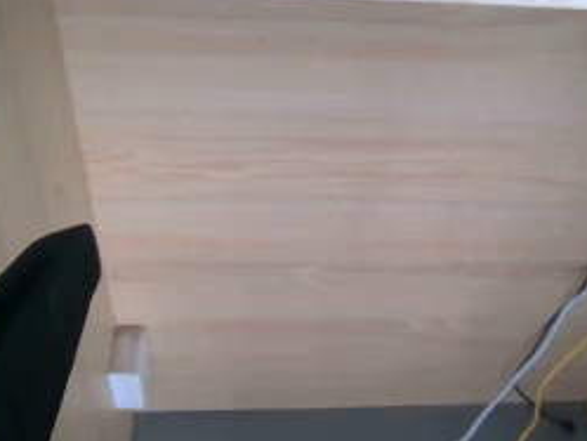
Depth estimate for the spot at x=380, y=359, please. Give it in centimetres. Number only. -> 112.6
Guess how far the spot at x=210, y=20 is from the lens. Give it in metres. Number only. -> 0.769
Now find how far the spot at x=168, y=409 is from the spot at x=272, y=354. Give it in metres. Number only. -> 0.197
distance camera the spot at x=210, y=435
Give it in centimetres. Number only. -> 116.4
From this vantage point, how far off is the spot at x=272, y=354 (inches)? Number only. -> 43.4
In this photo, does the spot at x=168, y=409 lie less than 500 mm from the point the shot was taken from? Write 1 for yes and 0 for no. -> 0
